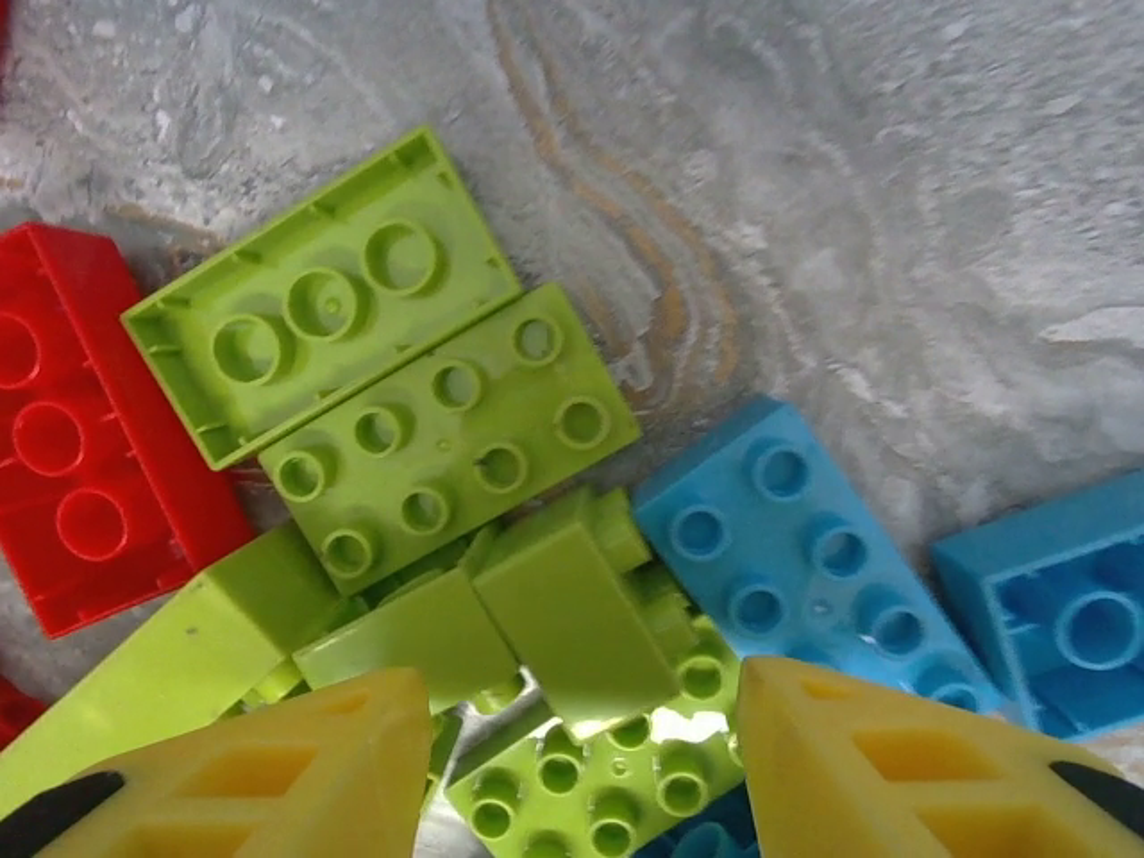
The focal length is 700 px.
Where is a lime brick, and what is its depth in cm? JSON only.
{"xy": [386, 263], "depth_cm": 12.2}
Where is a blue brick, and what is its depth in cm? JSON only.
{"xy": [753, 517], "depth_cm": 11.4}
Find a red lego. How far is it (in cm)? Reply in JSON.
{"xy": [113, 504], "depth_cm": 12.0}
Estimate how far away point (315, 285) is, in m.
0.122
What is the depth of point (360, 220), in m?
0.121
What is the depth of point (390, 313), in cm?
12.3
